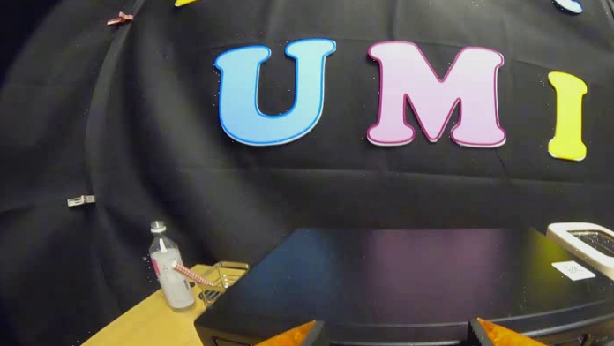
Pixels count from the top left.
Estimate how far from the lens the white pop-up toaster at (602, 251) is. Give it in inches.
8.5

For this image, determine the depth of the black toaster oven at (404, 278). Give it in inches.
7.9

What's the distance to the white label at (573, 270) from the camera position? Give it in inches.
5.9

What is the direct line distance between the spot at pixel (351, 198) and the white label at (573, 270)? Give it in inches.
21.7

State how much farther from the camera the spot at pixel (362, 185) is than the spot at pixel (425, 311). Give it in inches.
21.1

